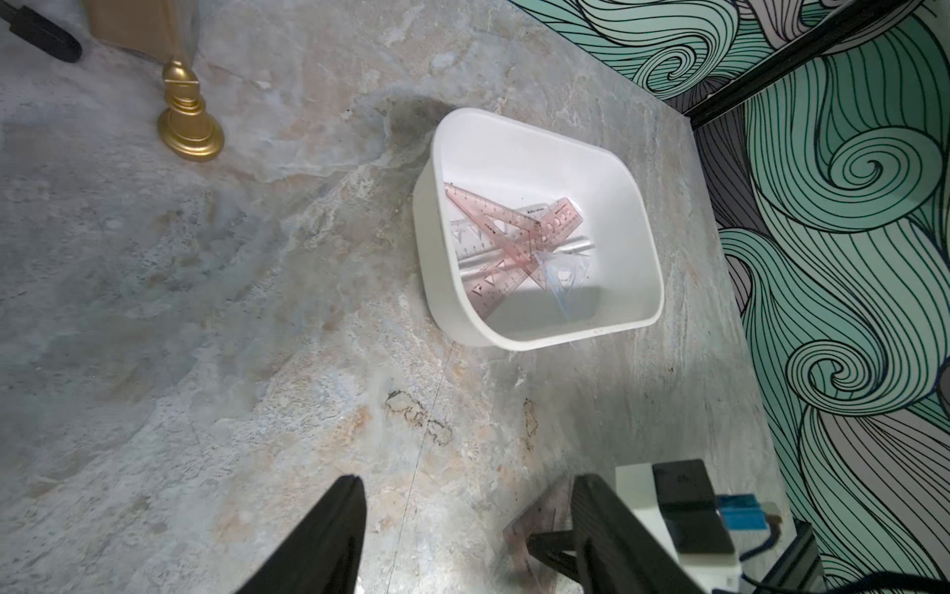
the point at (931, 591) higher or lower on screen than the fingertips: Lower.
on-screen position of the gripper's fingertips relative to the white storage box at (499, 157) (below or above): Below.
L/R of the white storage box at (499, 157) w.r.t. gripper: Right.
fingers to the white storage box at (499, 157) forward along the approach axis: 25 centimetres.
